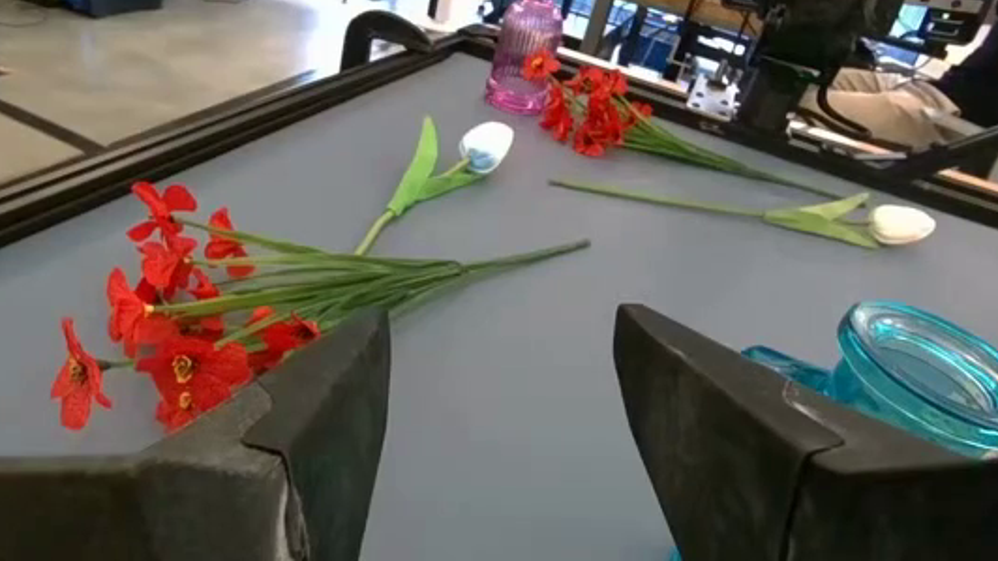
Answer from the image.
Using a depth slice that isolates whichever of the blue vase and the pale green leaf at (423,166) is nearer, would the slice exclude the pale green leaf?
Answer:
yes
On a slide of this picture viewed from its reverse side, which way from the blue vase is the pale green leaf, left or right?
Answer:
right
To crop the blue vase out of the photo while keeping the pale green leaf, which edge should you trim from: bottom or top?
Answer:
bottom
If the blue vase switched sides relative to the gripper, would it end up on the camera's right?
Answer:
no
